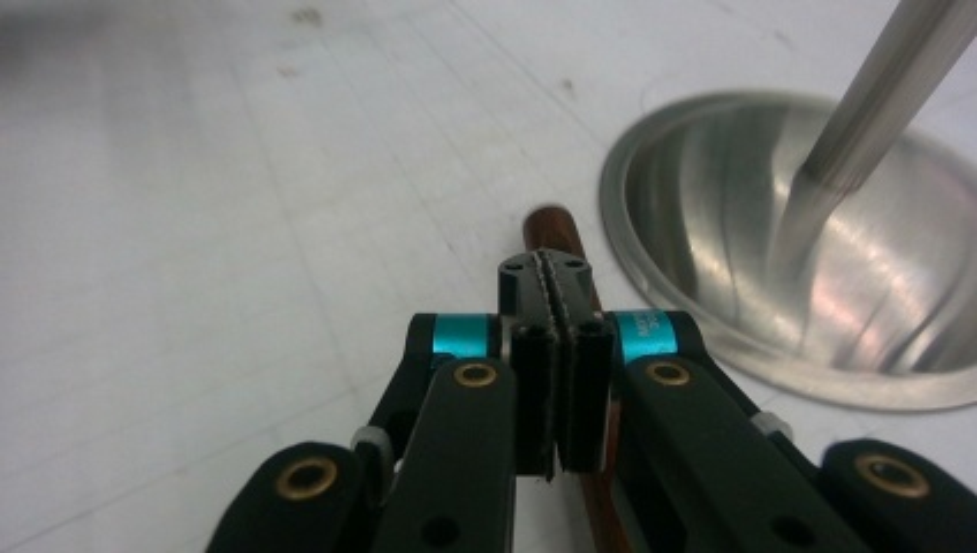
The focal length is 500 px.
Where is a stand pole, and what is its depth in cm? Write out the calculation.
Pixel: (860, 127)
Edges: (862, 68), (917, 109)
Apparent size = sqrt((917 - 862)^2 + (109 - 68)^2) = 69 px
Actual size ≈ 1.9 cm
Depth = focal length * actual size / apparent size = 500 * 1.9 / 69 = 13.8 cm
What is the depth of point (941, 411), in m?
0.13
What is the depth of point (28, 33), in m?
0.28
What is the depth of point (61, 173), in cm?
20.7
